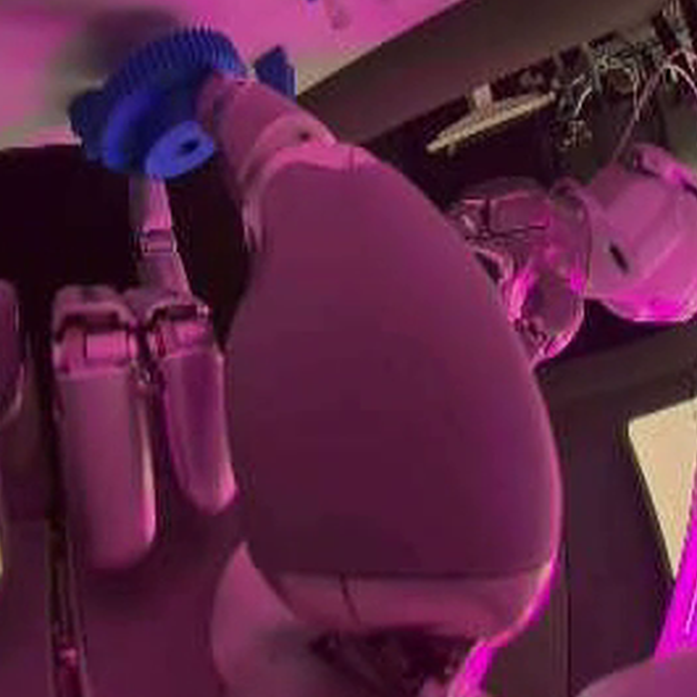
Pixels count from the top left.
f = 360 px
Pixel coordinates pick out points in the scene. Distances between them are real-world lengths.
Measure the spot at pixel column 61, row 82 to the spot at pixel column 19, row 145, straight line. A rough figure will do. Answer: 5 centimetres
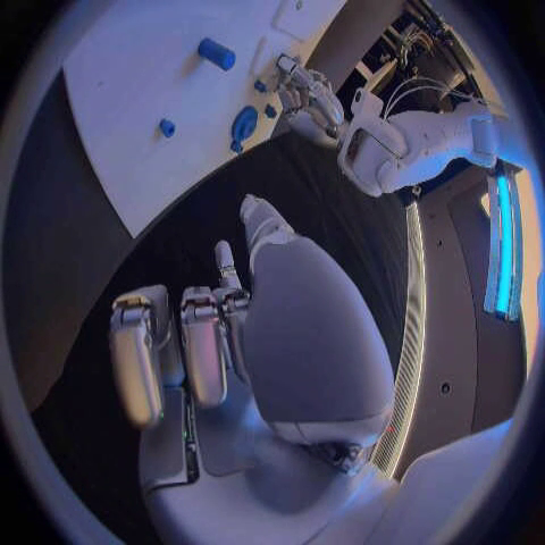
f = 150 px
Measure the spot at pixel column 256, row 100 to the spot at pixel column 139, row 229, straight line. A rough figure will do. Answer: 27 centimetres
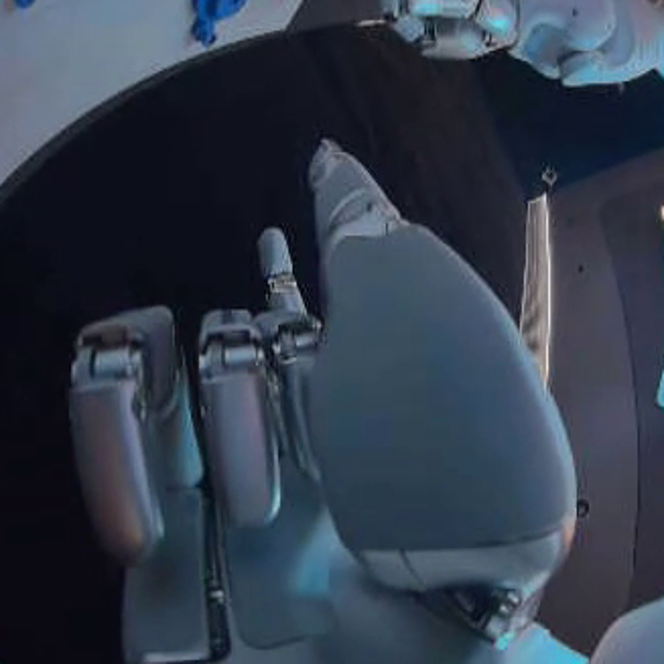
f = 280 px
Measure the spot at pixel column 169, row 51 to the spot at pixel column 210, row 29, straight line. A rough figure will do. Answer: 4 centimetres
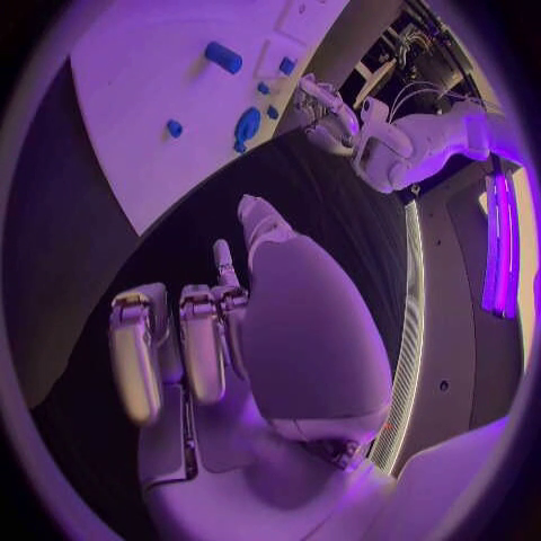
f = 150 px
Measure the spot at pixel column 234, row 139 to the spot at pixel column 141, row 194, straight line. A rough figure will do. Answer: 19 centimetres
